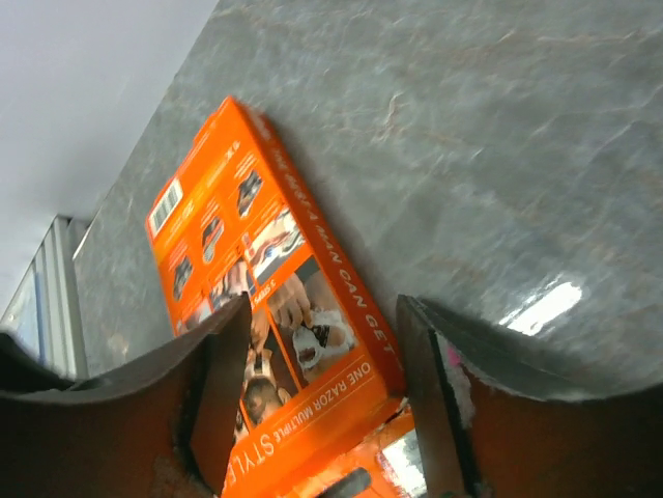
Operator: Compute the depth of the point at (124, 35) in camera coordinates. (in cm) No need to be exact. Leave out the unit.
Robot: 33
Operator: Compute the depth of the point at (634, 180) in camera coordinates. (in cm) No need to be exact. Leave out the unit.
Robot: 11
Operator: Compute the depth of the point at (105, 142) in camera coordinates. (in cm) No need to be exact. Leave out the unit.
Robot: 40
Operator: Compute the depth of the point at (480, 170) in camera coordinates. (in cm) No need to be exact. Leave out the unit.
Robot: 14
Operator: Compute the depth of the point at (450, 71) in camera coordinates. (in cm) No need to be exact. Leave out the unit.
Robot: 16
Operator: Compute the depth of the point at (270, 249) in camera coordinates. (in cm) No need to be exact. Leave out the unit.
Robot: 17
